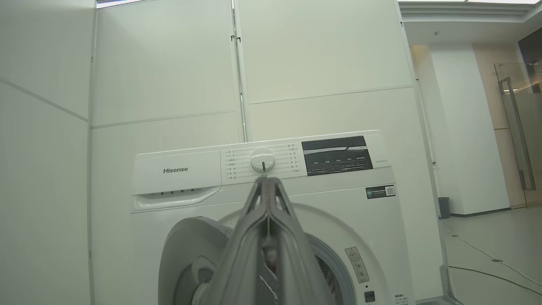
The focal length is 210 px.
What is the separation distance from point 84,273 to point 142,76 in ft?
3.17

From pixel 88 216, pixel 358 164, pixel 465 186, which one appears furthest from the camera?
pixel 465 186

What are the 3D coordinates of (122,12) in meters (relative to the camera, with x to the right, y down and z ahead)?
(-0.796, -0.800, 1.059)

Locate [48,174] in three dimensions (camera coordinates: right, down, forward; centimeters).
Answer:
(-87.1, 4.8, 76.7)

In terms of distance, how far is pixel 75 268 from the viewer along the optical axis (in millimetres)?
850

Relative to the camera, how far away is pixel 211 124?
0.99 m

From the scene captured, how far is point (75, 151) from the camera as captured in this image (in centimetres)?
90.1

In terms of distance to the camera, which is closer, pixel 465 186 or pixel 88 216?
pixel 88 216

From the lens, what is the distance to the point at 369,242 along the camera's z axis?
0.41 meters

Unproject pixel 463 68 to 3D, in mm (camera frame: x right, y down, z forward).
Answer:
(2404, -1182, 2490)

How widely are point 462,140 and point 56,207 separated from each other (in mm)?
3575

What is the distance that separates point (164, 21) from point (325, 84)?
89.5 cm

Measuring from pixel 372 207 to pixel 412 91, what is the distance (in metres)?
0.88

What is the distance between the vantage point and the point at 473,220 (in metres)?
2.21

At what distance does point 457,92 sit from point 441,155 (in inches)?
31.57

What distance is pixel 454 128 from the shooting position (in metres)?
2.42

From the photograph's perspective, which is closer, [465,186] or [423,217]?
[423,217]

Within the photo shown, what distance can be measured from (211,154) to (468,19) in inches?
129.42

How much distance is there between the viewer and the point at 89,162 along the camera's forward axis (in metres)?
0.97

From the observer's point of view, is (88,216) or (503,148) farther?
(503,148)

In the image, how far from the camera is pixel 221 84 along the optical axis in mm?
1010

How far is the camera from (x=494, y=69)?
98.22 inches

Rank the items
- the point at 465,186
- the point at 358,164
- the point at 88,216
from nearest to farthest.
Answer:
the point at 358,164
the point at 88,216
the point at 465,186
